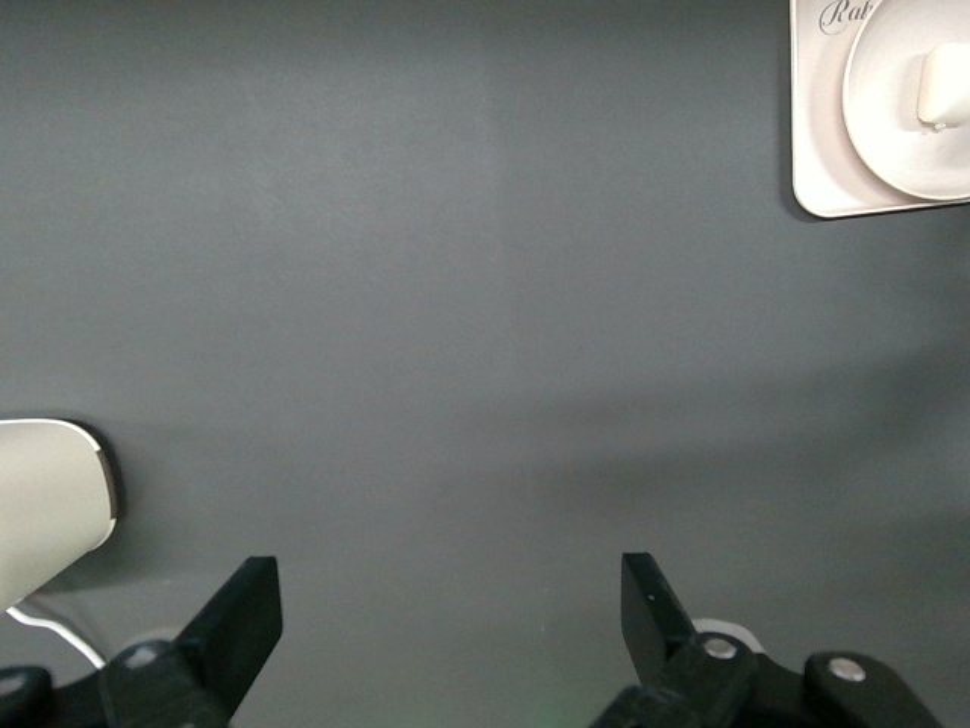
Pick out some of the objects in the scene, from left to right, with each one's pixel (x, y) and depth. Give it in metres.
white rectangular tray: [829, 179], 0.535 m
white round plate: [881, 88], 0.522 m

